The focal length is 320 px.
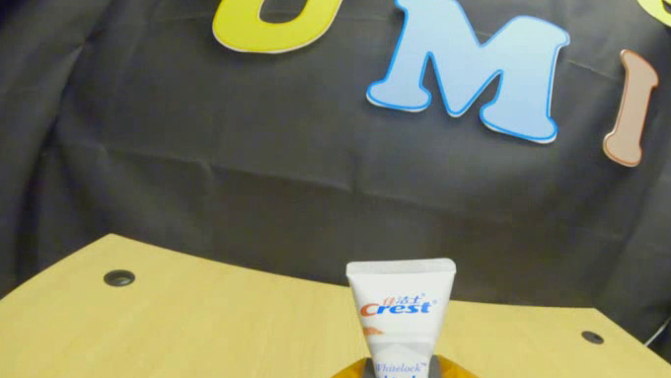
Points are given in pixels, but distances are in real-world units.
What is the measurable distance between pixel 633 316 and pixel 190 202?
1.21 meters

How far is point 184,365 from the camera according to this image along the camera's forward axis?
0.28 metres

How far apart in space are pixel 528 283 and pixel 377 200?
406mm

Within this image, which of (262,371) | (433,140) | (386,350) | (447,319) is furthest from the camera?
(433,140)

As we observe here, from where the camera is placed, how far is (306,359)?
1.110 feet

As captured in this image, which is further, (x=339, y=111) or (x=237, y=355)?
(x=339, y=111)

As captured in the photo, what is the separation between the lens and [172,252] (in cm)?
57.0

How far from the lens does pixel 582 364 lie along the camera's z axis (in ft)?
1.08

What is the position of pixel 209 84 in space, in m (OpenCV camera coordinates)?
(-0.280, -0.258, 0.613)

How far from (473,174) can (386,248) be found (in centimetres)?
23.9

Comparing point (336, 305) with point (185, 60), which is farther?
point (185, 60)

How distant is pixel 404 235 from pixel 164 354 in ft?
1.58

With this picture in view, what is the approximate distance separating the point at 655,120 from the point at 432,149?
61.9cm

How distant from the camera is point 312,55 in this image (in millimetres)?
585

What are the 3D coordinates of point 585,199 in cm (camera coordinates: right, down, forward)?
(54.9, 1.0, 54.2)

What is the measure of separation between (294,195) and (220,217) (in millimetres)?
173

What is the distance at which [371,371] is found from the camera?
0.11 m

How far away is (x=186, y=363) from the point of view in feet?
0.92

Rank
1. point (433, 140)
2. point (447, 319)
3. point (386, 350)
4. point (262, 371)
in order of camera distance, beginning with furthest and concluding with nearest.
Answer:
point (433, 140) → point (447, 319) → point (262, 371) → point (386, 350)

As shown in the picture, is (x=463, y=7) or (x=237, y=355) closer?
(x=237, y=355)

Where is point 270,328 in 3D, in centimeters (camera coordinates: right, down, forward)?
(-9.8, 21.2, 39.4)

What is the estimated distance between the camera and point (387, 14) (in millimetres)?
556

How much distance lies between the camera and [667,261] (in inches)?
18.67
